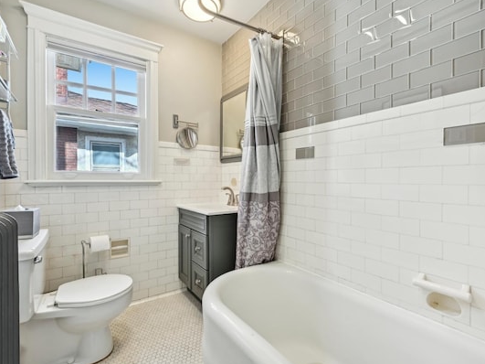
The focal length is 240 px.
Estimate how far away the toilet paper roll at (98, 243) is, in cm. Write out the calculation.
Edges: (89, 243), (110, 243)
Physical span ≈ 16.5 cm
Span in pixels = 110 - 89 = 21 px
Depth = focal length · physical span / span in pixels = 240 · 16.5 / 21 = 188.6 cm
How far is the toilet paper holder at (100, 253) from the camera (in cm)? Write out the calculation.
Edges: (95, 235), (95, 275)
Physical span ≈ 32.0 cm
Span in pixels = 275 - 235 = 40 px
Depth = focal length · physical span / span in pixels = 240 · 32.0 / 40 = 192.0 cm
